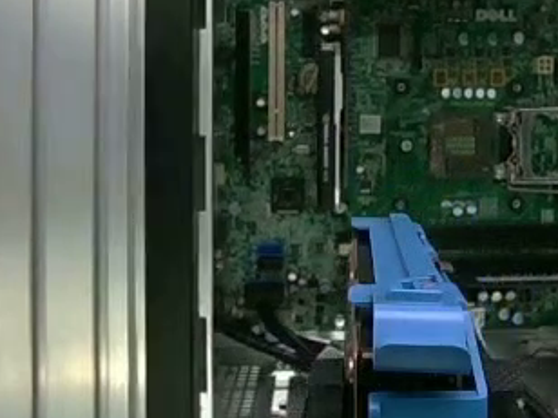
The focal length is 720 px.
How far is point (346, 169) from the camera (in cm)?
45.6
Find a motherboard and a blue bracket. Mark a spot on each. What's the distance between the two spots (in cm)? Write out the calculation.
Motherboard: pixel (375, 95), depth ≈ 45.7 cm
Blue bracket: pixel (428, 399), depth ≈ 12.6 cm
Offset across the image ≈ 6.4 cm
Depth offset = 45.7 - 12.6 = 33.1 cm
Distance = √(offset across the image² + depth offset²) = √(6.4² + 33.1²) = 33.7 cm
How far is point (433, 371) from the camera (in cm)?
12.7
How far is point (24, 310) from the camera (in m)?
0.460
